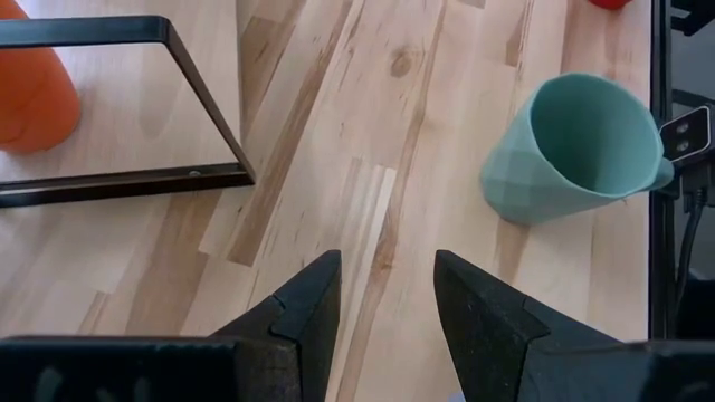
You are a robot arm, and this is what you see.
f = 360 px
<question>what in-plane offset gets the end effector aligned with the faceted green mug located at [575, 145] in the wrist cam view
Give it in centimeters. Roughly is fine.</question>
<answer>right by 16 centimeters, then up by 0 centimeters</answer>
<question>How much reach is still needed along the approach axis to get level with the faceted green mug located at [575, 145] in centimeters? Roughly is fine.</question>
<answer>19 centimeters</answer>
